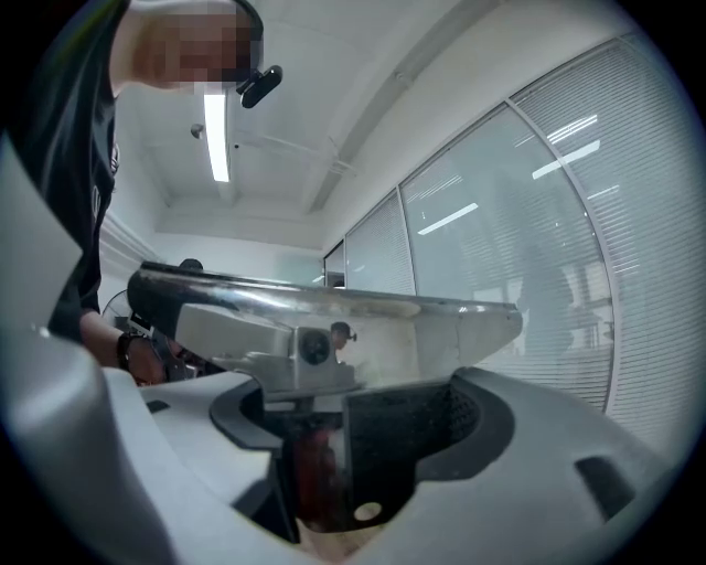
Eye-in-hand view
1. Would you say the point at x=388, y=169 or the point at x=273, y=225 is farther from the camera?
Looks like the point at x=273, y=225.
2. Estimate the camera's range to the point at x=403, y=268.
About 4.3 feet.
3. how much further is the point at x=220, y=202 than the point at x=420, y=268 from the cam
Something like 4.7 feet.
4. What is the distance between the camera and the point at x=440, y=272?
Close to 3.3 feet.
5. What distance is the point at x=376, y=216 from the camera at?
The camera is 5.6 feet from the point at x=376, y=216.
